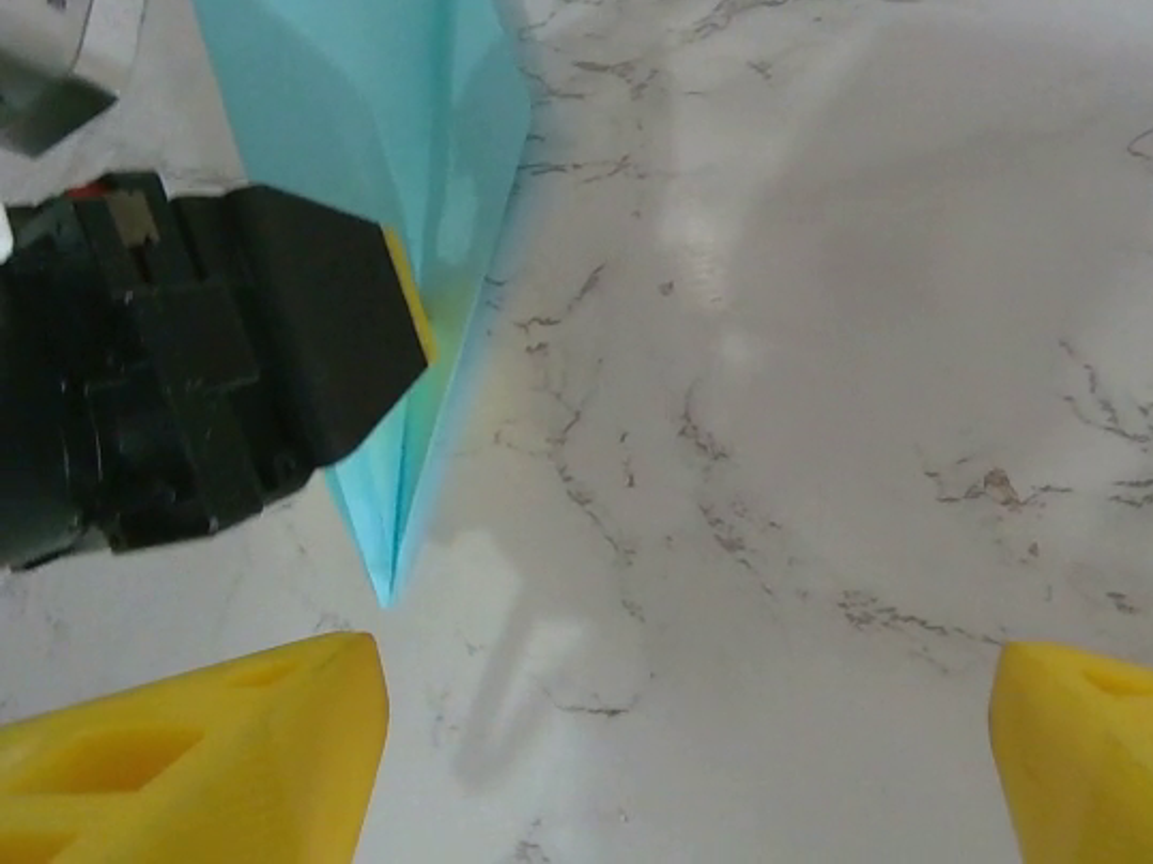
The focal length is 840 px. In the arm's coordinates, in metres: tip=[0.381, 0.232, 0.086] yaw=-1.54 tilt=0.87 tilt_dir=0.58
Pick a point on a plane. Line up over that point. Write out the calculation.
Plane: pixel (409, 118)
Spot straight below the gripper: (900, 651)
Error right in the picture ≈ -0.131 m
Error up in the picture ≈ 0.142 m
Picture right, in the arm's axes = (cos(yaw), sin(yaw)) = (cos(-1.54), sin(-1.54)) = (0.031, -1.000)
Picture up, in the arm's axes = (-sin(yaw), cos(yaw)) = (1.000, 0.031)
Move = error right · picture right + error up · picture up = -0.131 · (0.031, -1.000) + 0.142 · (1.000, 0.031) = (0.138, 0.135) m
Target = tip + move = (0.381, 0.232) + (0.138, 0.135) = (0.519, 0.367) m
Length of the move = √(0.138² + 0.135²) = 0.193 m
Lined up before moving (within 0.02 m)? 0.193 ≥ 0.02, so no
